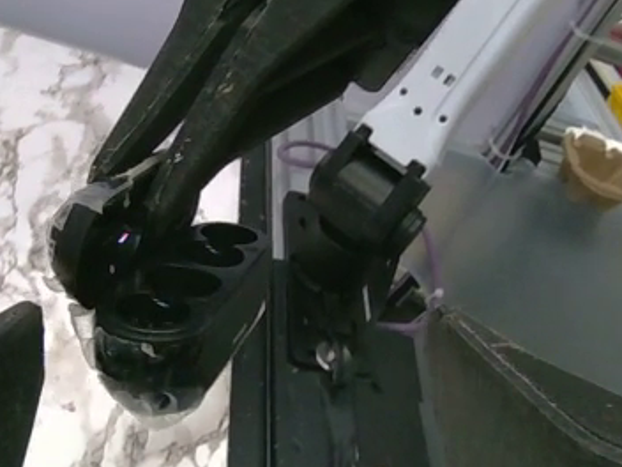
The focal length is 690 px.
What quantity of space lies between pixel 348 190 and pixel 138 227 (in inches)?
14.42

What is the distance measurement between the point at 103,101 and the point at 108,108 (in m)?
0.010

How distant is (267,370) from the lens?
52.6cm

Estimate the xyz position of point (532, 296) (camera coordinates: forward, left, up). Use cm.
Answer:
(71.7, -22.3, -6.4)

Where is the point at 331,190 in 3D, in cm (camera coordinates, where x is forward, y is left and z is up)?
(51.5, -1.4, 3.2)

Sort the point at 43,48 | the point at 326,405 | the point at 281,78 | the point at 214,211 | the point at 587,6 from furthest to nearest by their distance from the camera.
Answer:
the point at 587,6, the point at 43,48, the point at 214,211, the point at 326,405, the point at 281,78

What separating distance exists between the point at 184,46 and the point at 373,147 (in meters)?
0.367

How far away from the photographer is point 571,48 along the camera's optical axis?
2.523ft

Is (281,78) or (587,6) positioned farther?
(587,6)

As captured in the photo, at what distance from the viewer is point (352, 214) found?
1.683 ft

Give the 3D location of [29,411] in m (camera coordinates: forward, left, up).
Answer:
(0.137, 0.057, -0.036)

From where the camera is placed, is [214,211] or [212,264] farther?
[214,211]

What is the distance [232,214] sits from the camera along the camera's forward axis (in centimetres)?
63.0

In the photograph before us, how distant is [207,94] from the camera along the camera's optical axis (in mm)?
148

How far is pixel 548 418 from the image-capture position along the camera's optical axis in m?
0.088

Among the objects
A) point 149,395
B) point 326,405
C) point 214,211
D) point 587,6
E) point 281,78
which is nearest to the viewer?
point 149,395

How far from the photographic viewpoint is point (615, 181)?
0.877 metres

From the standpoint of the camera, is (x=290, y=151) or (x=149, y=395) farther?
(x=290, y=151)

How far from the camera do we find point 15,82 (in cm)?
64.1

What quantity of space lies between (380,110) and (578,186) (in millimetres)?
469

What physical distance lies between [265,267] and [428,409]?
423mm

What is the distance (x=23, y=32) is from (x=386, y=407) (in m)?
0.522

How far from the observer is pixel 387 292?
0.615m
